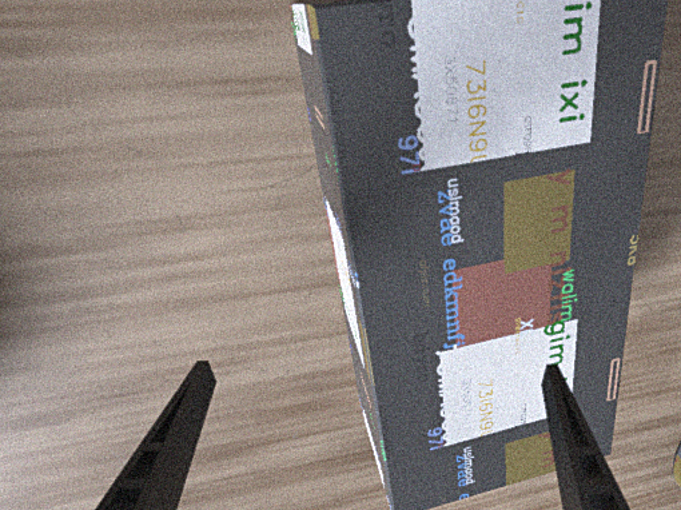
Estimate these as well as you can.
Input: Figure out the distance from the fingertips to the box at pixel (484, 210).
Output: 4.9 cm
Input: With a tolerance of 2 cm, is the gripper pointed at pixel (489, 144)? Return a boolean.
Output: False
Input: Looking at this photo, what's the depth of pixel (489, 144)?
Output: 12.9 cm
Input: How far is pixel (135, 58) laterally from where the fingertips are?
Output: 7.4 cm left
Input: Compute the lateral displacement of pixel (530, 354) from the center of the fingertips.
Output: 4.4 cm right
